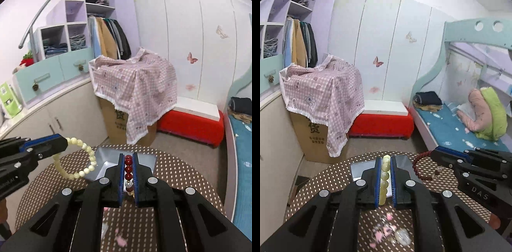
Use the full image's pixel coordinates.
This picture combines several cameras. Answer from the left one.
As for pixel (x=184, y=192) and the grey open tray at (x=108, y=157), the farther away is the grey open tray at (x=108, y=157).
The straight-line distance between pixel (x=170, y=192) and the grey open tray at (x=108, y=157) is 25.9 centimetres.
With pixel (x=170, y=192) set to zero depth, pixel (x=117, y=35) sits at 99.3 centimetres.
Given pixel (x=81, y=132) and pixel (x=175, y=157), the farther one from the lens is pixel (x=81, y=132).
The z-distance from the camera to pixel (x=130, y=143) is 89.5 centimetres.
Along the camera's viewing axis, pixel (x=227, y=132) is 85.9 centimetres out.
